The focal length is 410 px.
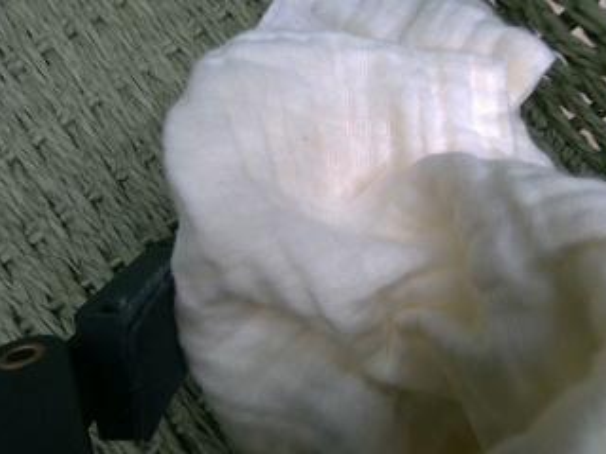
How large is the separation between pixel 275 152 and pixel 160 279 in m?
0.03

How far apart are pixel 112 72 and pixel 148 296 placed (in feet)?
0.34

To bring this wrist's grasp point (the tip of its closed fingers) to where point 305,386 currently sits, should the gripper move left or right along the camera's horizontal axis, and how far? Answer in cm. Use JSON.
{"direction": "left", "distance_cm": 1.8}

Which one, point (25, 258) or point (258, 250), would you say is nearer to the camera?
point (258, 250)

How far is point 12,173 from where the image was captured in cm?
13.9

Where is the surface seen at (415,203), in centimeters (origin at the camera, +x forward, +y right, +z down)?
(7.5, 2.1, -0.4)

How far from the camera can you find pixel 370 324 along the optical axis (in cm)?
7.3

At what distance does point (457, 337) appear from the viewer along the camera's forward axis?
0.221 feet

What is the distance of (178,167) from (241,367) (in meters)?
0.04

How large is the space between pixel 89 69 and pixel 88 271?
6.9cm

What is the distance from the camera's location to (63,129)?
141 mm

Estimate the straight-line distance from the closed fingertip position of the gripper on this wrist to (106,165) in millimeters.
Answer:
90

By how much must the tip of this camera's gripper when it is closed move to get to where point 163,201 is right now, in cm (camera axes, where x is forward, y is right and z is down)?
(2.4, -6.3, -1.6)

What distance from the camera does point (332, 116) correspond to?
8.0 cm

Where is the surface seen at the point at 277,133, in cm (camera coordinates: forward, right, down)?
(7.9, -0.5, -1.8)

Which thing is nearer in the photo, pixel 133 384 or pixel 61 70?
pixel 133 384

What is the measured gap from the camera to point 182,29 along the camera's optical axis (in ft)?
0.48

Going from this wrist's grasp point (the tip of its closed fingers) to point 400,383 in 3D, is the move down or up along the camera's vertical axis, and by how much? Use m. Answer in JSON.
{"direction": "down", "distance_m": 0.021}

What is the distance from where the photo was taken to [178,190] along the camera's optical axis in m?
0.08

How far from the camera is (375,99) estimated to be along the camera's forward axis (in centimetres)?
8.0

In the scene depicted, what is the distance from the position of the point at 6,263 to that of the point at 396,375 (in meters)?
0.13

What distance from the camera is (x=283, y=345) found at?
7.7cm

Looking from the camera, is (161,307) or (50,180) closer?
(161,307)

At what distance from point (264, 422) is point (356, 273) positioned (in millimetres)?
33

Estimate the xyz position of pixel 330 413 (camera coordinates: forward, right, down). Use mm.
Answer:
(73, 5, 33)
